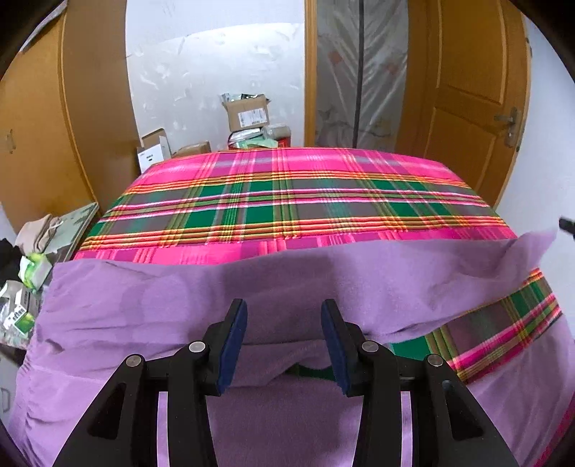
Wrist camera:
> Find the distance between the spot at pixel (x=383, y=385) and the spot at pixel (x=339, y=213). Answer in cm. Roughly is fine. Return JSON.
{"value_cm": 24}
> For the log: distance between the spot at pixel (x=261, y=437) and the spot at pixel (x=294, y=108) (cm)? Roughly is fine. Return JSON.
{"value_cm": 128}
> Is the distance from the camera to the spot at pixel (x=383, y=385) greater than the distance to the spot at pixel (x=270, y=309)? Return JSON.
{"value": false}
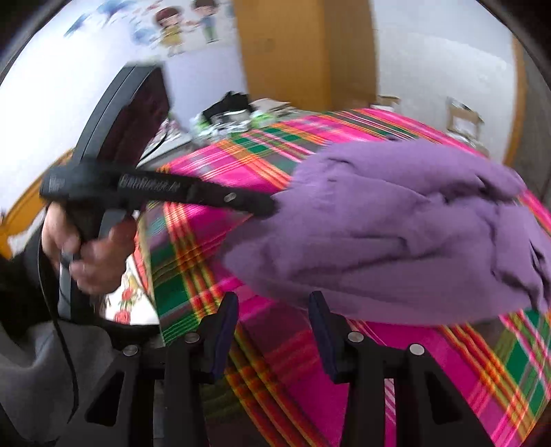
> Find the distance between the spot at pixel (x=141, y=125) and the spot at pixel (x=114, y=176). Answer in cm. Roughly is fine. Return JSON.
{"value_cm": 6}
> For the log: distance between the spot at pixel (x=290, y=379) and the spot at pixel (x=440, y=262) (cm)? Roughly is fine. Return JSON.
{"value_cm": 15}
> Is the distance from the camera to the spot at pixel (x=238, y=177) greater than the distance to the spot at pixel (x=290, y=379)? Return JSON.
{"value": true}
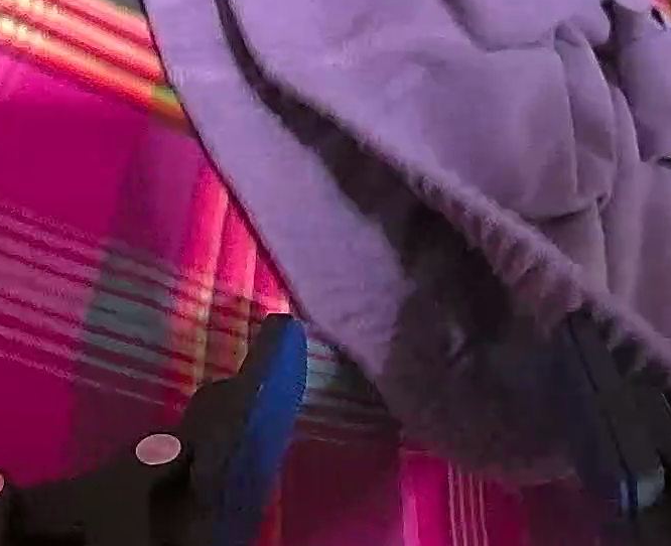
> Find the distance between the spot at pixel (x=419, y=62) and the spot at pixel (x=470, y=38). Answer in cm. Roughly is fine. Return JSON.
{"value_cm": 2}
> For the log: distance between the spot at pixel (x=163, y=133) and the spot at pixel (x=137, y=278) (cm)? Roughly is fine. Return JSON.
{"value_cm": 4}
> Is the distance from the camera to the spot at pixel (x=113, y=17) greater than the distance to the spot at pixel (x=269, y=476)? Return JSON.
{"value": true}
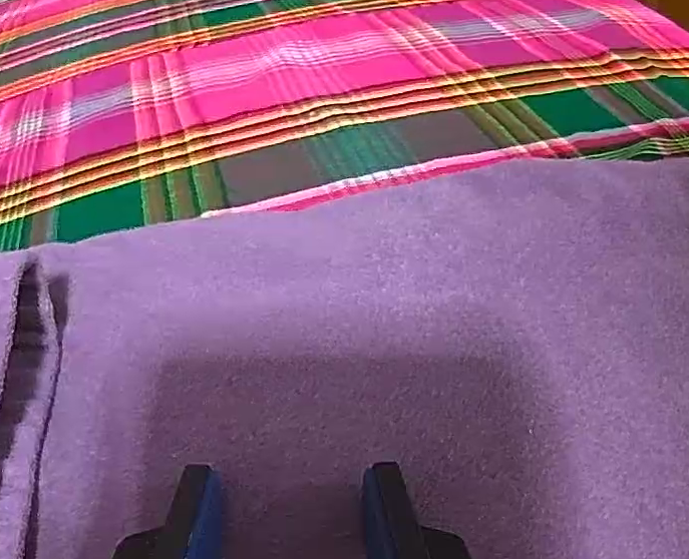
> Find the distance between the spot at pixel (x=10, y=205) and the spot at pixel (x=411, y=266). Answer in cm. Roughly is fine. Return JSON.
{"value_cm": 17}
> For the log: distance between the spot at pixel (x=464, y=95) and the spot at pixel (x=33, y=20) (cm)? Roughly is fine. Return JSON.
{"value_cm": 37}
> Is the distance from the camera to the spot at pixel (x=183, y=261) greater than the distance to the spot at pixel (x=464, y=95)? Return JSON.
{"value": false}
